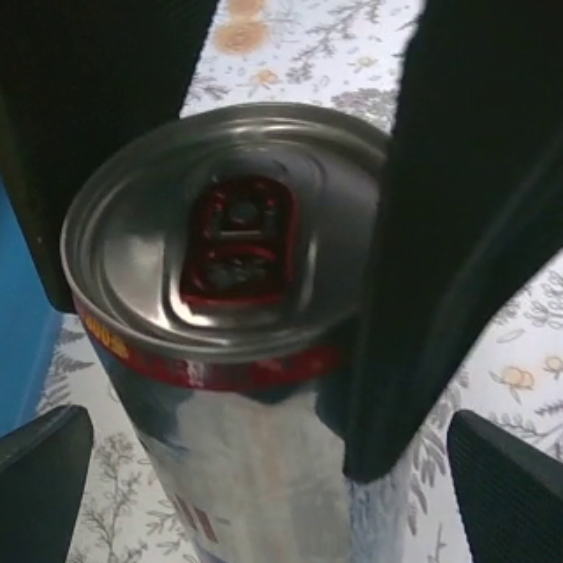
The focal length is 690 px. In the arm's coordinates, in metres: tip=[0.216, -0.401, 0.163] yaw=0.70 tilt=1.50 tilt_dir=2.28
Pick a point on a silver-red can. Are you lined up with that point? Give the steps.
Silver-red can: at (233, 474)
Spot straight below the gripper: (264, 422)
Offset right in the picture ≈ -0.001 m
Offset up in the picture ≈ -0.029 m
Picture right, in the arm's axes = (cos(yaw), sin(yaw)) = (cos(0.70), sin(0.70)) = (0.765, 0.644)
Picture up, in the arm's axes = (-sin(yaw), cos(yaw)) = (-0.644, 0.765)
Move = offset right × picture right + offset up × picture up = -0.001 × (0.765, 0.644) + (-0.029) × (-0.644, 0.765) = (0.018, -0.023) m
Target = tip + move = (0.216, -0.401) + (0.018, -0.023) = (0.234, -0.424) m
Length of the move = √(0.018² + (-0.023)²) = 0.029 m
Lined up (within 0.02 m)? 0.029 ≥ 0.02, so no
